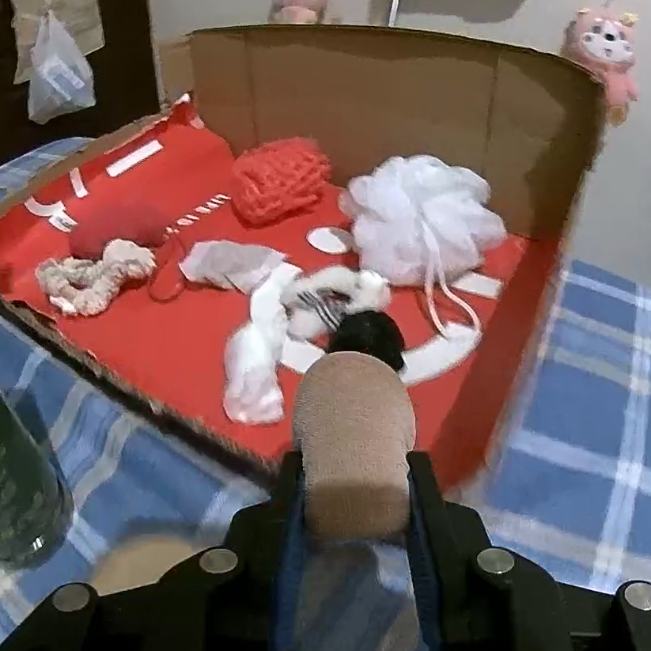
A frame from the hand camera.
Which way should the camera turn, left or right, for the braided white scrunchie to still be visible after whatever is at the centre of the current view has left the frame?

left

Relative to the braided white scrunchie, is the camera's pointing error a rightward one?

yes

